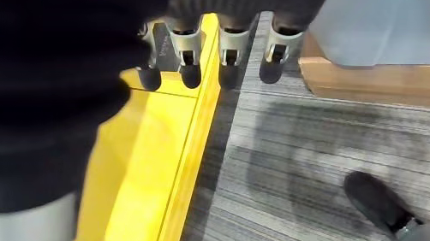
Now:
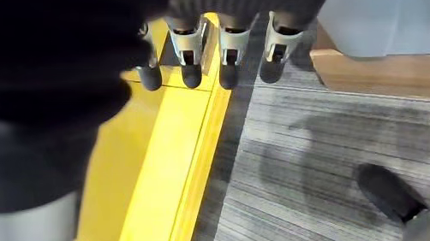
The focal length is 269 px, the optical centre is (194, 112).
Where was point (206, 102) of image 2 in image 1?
[192, 108]
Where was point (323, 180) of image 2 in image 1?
[310, 188]
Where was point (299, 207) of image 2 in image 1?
[286, 215]
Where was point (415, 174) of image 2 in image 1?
[401, 182]
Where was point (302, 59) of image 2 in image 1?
[291, 65]
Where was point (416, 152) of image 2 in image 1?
[401, 160]
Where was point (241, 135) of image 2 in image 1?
[228, 141]
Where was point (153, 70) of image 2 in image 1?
on the gripper
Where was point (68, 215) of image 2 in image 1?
on the gripper
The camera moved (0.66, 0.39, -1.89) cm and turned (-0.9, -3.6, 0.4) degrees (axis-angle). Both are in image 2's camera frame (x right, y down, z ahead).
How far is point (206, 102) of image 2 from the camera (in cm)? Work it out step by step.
Match in image 1: (192, 108)
Lens distortion: small
Corrected for the turn = (192, 108) rotated by (0.9, 3.6, -0.4) degrees = (209, 104)
Shift in x = 209 - 206 = 3 px, too small to triangulate
Estimated depth ~ 52.5 cm
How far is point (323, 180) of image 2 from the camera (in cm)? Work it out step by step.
Match in image 1: (310, 188)
Lens distortion: small
Corrected for the turn = (310, 188) rotated by (0.9, 3.6, -0.4) degrees = (331, 185)
Shift in x = 331 - 323 = 8 px, too small to triangulate
Estimated depth ~ 57.3 cm
